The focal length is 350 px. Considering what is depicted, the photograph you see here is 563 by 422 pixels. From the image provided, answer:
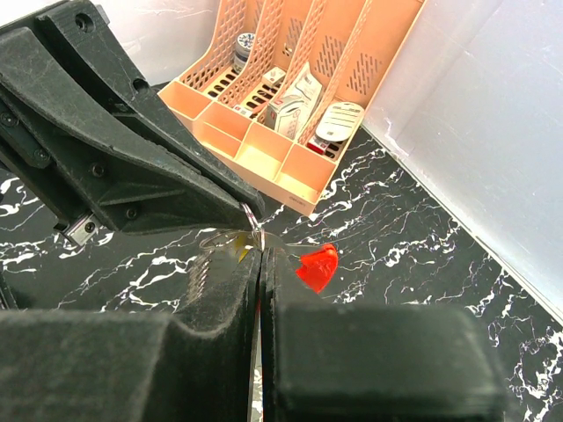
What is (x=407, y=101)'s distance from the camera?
70.0cm

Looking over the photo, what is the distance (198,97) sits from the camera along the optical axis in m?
0.609

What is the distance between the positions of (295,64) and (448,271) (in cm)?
48.0

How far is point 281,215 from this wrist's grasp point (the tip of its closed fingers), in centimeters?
46.4

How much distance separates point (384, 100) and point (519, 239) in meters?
0.379

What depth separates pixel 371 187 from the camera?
0.690 meters

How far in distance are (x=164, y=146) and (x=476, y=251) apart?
66.6 centimetres

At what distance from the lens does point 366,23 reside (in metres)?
0.635

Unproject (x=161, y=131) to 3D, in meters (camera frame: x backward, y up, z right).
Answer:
(-0.157, 0.038, -0.055)

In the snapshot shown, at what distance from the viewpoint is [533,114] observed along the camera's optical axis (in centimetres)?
54.2

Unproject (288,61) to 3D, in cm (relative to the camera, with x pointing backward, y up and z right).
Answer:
(-76.9, 34.0, 1.5)

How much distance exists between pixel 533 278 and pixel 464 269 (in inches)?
5.40

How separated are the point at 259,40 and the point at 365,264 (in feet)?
1.514

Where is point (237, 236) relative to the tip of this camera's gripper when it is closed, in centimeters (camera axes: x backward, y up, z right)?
(-1.4, 0.6, -1.3)

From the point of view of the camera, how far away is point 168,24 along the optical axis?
0.667 meters

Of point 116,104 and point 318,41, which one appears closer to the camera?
point 116,104

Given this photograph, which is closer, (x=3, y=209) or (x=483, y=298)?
(x=3, y=209)

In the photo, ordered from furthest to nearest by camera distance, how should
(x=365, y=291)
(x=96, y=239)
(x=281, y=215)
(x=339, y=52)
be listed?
(x=339, y=52) > (x=281, y=215) > (x=365, y=291) > (x=96, y=239)

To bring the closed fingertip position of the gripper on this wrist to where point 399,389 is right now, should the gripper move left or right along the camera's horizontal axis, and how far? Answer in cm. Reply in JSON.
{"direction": "right", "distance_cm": 1.8}

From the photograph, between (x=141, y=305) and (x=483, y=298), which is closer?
(x=141, y=305)

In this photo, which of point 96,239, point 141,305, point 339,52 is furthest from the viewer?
point 339,52

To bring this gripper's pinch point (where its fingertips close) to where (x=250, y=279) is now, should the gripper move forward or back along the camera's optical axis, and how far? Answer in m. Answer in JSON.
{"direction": "back", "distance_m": 0.044}

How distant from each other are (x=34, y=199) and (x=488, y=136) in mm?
766

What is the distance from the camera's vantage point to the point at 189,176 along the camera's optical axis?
154 mm

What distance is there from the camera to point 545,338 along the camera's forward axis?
0.594 metres

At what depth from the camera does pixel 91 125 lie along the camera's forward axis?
0.466 ft

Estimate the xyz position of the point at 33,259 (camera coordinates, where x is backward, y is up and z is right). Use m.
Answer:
(-0.491, -0.065, -0.356)
